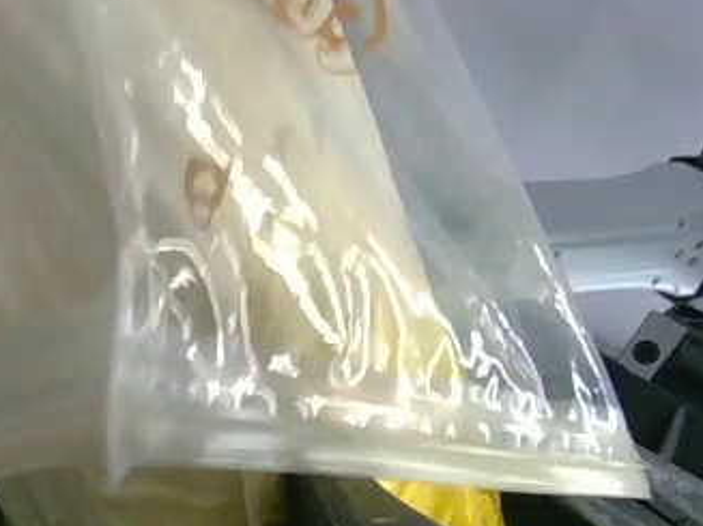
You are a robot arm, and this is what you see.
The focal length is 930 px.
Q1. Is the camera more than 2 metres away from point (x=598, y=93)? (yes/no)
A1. no

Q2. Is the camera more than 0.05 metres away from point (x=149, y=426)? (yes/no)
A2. yes

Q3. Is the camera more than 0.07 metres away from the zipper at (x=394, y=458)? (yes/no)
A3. yes

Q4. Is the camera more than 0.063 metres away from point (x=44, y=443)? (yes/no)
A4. yes

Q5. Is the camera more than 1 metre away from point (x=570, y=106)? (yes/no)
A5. no

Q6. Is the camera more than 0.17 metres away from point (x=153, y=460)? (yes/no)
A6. no

